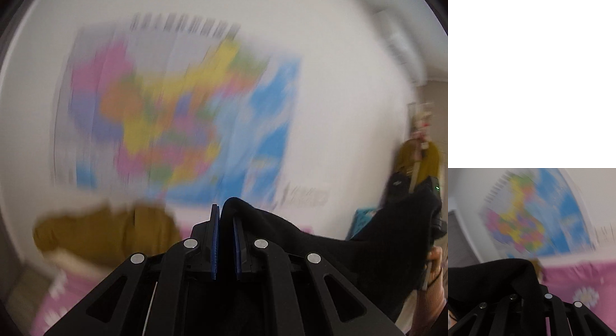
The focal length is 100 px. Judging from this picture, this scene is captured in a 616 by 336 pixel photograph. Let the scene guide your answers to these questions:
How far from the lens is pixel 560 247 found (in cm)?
56.4

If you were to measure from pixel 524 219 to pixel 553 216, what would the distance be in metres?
0.207

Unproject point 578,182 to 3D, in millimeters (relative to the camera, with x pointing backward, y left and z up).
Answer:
(-313, -207, 306)

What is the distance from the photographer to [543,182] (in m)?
0.403

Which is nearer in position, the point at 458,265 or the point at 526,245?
the point at 526,245

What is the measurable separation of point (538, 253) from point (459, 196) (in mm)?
1490

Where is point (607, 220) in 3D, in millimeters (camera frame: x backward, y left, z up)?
(-321, -344, 143)

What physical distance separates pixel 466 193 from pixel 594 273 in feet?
4.933

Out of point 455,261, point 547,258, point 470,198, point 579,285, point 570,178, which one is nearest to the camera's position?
point 570,178

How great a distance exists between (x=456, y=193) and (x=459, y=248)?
0.972 m

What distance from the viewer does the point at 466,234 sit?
144.6 cm

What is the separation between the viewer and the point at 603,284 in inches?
16.27

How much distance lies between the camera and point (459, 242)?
1.347 m

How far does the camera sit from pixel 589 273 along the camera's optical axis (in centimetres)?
49.1

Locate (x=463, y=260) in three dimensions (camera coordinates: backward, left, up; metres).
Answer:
(-1.366, 1.170, -0.139)

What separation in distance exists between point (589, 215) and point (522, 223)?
0.431 metres

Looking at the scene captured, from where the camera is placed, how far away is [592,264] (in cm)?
47.2

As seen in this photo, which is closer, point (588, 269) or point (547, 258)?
point (588, 269)

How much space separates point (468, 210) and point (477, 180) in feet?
1.645

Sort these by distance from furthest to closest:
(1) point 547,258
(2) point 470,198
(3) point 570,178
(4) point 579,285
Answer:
(2) point 470,198
(1) point 547,258
(4) point 579,285
(3) point 570,178

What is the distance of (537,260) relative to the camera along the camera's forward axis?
745mm

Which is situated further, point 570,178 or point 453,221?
point 453,221

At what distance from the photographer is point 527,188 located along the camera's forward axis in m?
0.471
